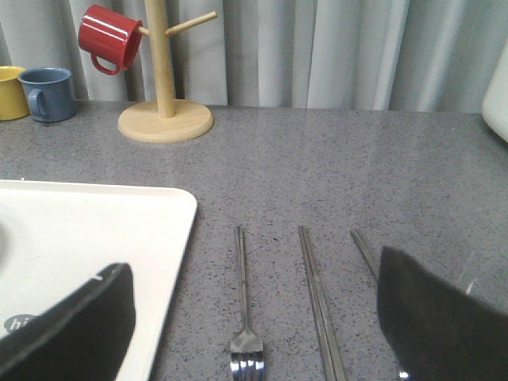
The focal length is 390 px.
Input: Side offset from my fingertips to the slim shiny metal utensil seen at (332,363) (meters)?
Output: The left/right gap between the gripper fingers and the slim shiny metal utensil seen at (332,363) measures 0.056 m to the right.
Input: To get the tool pointing straight at the fork seen at (246,345), which way do I go and by how much (meters)?
Output: In the plane perpendicular to the gripper's axis, the tool must move to align with the fork seen at (246,345) by 0.008 m to the left and 0.147 m down.
Input: Tell me how far into the scene the fork seen at (246,345) sits, measured from the camera. (Unit: meters)
Output: The fork seen at (246,345) sits 0.294 m from the camera.
Input: Up or down relative to the camera picture to get the arm pointing at the slim shiny metal utensil seen at (332,363)?
Output: To be aimed dead at the slim shiny metal utensil seen at (332,363), I should move in my camera view down.
Input: Compute the distance along the gripper's forward axis from the finger tips to the slim shiny metal utensil seen at (332,363). (Unit: meters)
Output: Moving straight along its axis, the tool tip reaches the level of the slim shiny metal utensil seen at (332,363) after 0.128 m.
